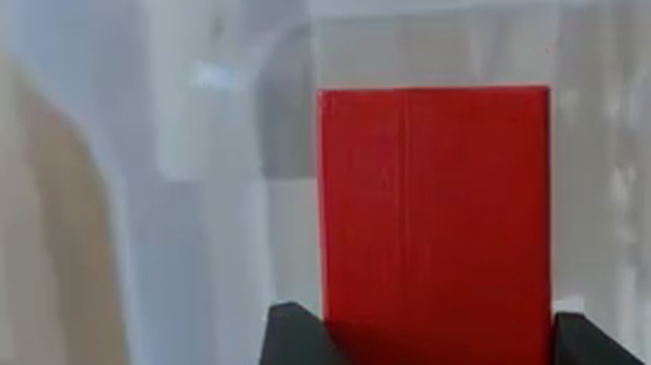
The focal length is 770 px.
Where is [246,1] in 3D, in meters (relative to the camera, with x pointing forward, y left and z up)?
(0.200, 0.018, 0.045)

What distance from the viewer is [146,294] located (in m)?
0.214

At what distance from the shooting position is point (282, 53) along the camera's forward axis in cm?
19.9

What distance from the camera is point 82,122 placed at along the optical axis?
0.214 metres

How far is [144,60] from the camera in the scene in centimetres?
20.8

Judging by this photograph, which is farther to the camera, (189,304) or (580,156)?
(189,304)

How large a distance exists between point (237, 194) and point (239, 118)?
0.019m

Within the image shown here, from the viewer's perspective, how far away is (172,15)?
205 millimetres

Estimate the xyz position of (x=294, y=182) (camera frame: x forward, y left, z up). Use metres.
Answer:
(0.201, 0.007, 0.000)

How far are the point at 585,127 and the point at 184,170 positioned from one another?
0.334 ft

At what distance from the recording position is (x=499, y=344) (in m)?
0.094

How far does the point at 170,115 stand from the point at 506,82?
8.6 cm

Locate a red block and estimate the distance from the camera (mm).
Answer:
[437, 273], 96 mm

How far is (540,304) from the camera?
93 millimetres

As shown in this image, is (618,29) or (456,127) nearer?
(456,127)

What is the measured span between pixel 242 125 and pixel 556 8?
83mm

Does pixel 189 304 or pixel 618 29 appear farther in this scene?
pixel 189 304

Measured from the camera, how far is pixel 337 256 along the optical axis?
0.324 ft
